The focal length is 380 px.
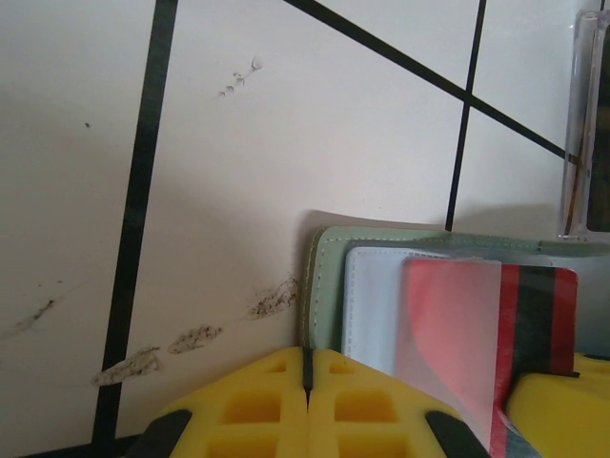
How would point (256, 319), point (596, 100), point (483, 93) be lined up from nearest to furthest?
point (256, 319) → point (483, 93) → point (596, 100)

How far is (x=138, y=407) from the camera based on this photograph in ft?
0.245

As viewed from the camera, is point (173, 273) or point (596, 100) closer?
point (173, 273)

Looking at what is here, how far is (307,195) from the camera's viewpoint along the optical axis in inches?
3.68

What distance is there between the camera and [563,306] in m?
0.115

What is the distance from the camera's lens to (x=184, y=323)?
7.9 centimetres

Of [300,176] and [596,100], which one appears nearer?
[300,176]

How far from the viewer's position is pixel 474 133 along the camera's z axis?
0.132m

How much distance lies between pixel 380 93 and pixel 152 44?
6.1cm

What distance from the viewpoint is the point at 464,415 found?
0.111 metres

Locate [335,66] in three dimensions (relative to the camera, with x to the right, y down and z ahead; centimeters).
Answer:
(0.8, -4.2, 9.5)

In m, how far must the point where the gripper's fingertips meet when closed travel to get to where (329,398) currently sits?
0.026

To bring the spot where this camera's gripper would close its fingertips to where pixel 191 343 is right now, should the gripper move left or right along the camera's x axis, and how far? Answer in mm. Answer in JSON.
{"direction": "left", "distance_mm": 25}

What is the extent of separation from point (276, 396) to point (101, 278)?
0.128ft

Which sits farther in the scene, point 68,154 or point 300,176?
point 300,176

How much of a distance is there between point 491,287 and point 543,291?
0.017 m

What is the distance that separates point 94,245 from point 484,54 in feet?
0.447

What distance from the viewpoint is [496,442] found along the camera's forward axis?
4.44 inches

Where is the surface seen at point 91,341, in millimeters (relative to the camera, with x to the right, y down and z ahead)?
(-39, 20, 69)

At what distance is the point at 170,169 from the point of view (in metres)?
0.074

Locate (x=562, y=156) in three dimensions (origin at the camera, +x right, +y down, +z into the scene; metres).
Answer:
(0.122, -0.035, 0.176)

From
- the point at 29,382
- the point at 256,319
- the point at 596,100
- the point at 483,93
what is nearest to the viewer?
the point at 29,382

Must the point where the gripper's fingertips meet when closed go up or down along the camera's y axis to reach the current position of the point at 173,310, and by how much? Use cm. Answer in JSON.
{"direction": "up", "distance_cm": 1.8}

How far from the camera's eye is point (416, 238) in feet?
0.375

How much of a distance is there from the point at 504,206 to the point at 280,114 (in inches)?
4.21

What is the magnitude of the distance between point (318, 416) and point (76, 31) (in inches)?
3.00

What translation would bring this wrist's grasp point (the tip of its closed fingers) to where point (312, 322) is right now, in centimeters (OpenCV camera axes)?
(0.1, -1.1, 0.1)
